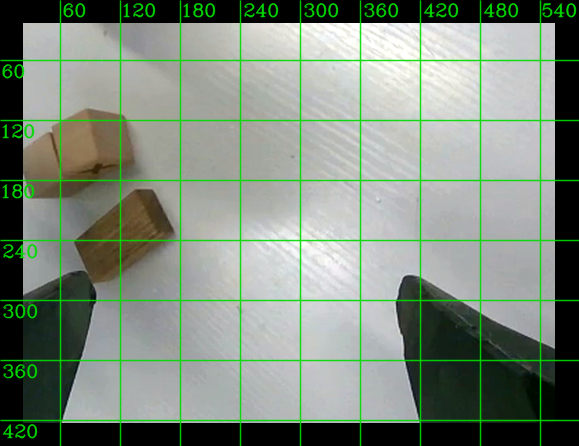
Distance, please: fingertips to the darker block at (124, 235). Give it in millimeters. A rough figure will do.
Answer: Approx. 175 mm
